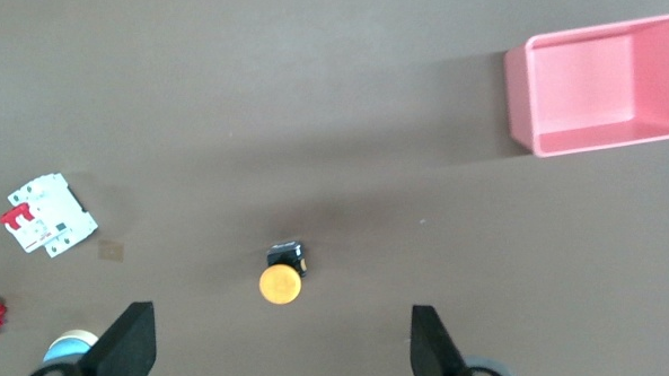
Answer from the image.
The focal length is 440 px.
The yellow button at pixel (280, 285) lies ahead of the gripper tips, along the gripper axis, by 239 mm.
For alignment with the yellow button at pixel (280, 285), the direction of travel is left.
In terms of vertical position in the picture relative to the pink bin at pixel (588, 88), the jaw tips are further down.
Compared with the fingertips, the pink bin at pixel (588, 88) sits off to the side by 298 mm right.
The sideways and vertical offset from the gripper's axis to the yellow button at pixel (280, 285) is 21 mm left and 89 mm down.
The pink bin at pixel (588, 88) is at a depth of 453 mm.
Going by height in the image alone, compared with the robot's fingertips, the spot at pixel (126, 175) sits higher.
